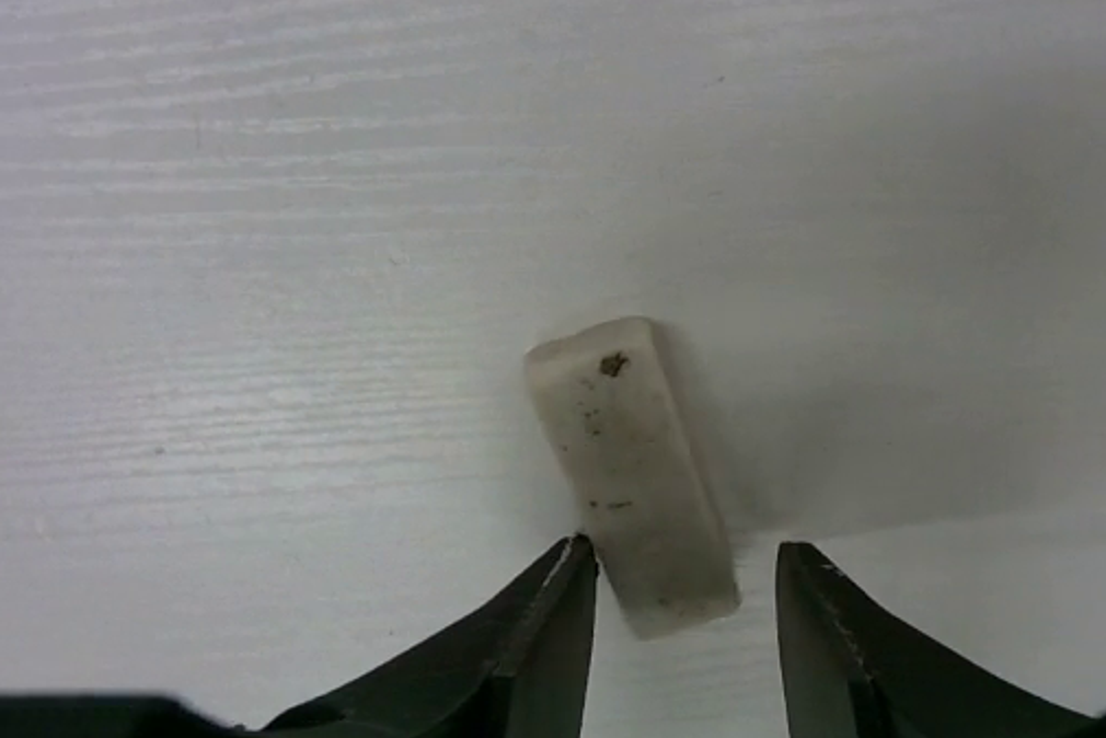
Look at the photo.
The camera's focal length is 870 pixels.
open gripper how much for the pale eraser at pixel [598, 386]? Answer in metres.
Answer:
For the pale eraser at pixel [598, 386], the width is 0.020 m.
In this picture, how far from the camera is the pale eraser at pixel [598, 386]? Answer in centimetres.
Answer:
The camera sees the pale eraser at pixel [598, 386] at a depth of 12.7 cm.
